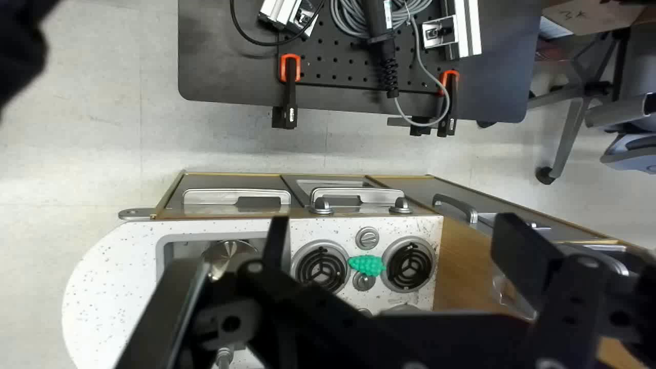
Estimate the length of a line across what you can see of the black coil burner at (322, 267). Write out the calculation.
Actual size ~ 10.6 cm
Endpoints: (299, 260), (345, 275)
Size in pixels = sqrt((345 - 299)**2 + (275 - 260)**2) = 48 px
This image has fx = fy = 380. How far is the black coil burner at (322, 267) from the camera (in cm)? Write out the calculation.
Depth = focal length * actual size / size in pixels = 380 * 10.6 / 48 = 83.9 cm
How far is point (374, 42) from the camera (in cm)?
53.7
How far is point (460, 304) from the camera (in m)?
0.776
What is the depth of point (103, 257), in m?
0.692
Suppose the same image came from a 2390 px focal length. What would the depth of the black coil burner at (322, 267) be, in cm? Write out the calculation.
Depth = focal length * actual size / size in pixels = 2390 * 10.6 / 48 = 527.8 cm
